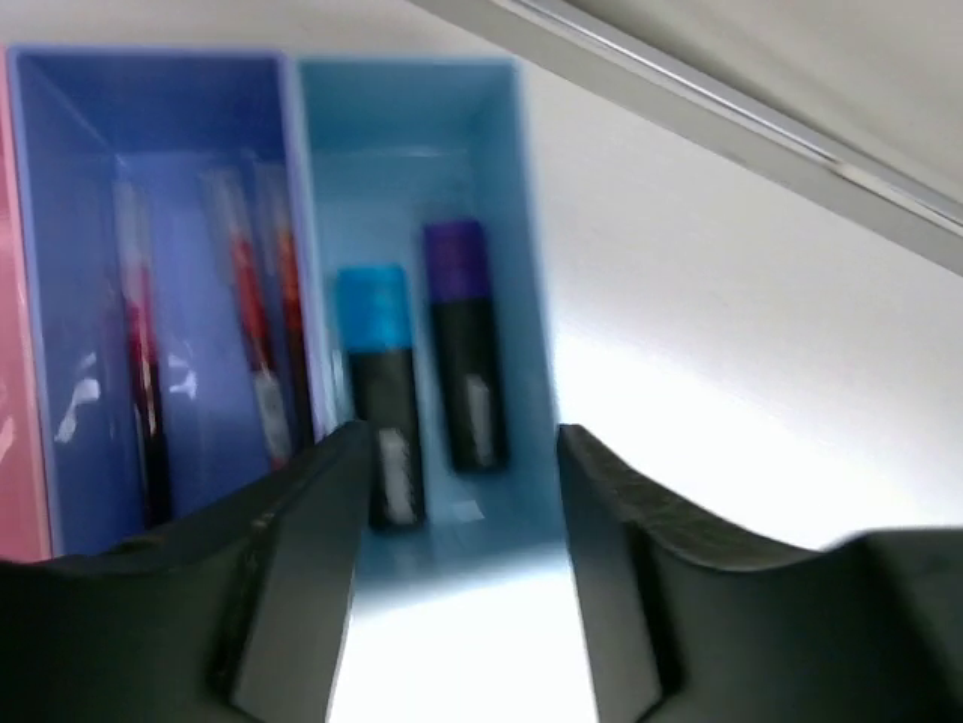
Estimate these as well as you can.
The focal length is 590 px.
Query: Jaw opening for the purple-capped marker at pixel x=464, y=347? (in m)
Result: Approx. 0.025 m.
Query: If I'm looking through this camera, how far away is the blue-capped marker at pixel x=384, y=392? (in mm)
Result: Approx. 230 mm.
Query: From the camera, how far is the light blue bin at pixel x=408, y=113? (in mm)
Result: Approx. 218 mm.
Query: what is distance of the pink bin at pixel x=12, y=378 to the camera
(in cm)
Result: Approx. 21.4 cm.
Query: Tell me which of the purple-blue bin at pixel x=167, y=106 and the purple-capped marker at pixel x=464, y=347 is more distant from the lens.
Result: The purple-capped marker.
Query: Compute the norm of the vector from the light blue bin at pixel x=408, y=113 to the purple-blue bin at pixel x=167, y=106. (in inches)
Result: Approx. 3.2 in.
